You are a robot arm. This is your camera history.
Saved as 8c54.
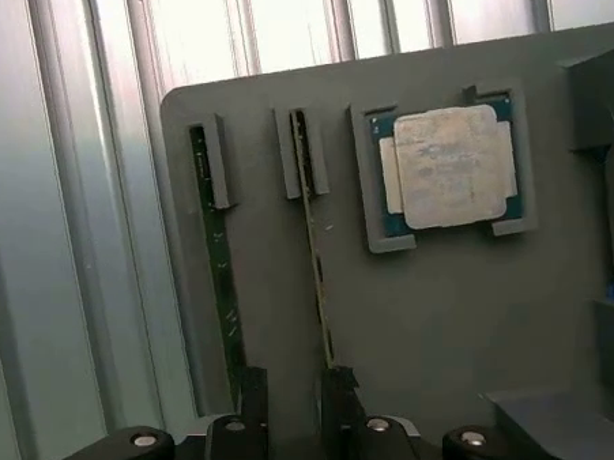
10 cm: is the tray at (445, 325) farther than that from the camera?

Yes.

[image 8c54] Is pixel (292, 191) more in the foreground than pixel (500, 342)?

Yes.

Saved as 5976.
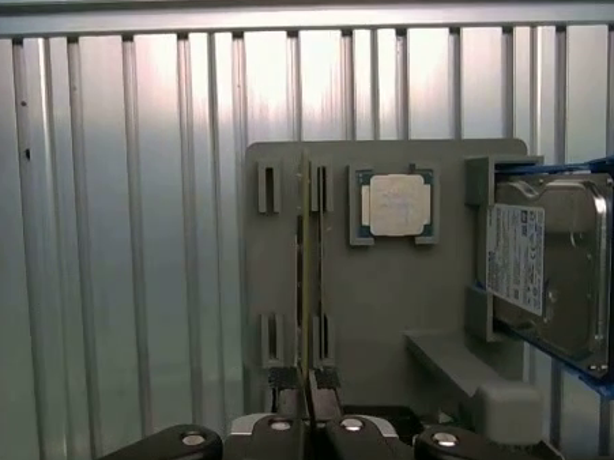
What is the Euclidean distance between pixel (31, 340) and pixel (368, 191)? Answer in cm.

About 27.3 cm.

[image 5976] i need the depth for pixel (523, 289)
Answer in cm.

About 33.4 cm.

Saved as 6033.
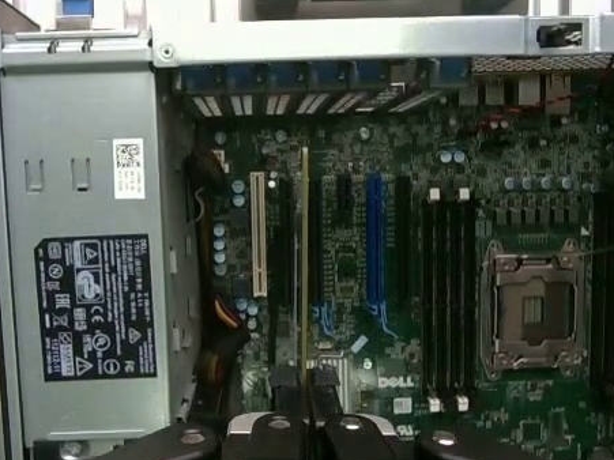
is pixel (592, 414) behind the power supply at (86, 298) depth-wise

Yes.

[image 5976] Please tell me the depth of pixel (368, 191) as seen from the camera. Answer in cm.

About 38.3 cm.

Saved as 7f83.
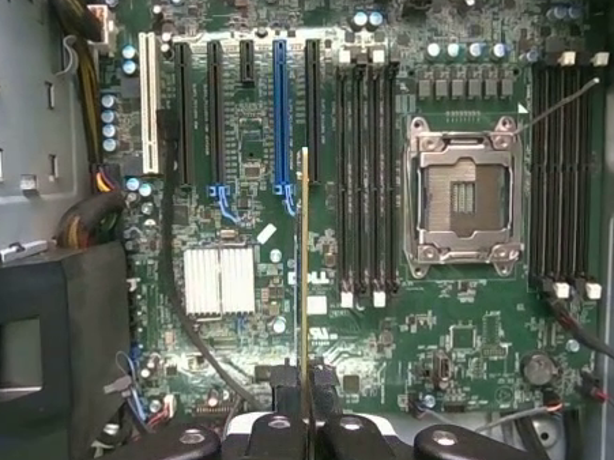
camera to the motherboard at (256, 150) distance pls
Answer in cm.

About 34.2 cm.

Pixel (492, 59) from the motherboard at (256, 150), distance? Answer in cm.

About 16.0 cm.

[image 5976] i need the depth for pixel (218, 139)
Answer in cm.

About 38.9 cm.

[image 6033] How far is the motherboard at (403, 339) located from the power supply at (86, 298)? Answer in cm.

About 24.1 cm.

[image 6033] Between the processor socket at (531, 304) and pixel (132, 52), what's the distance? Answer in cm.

About 32.4 cm.

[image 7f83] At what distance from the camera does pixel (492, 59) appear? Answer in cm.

About 34.7 cm.

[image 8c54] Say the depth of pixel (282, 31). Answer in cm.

About 21.6 cm.

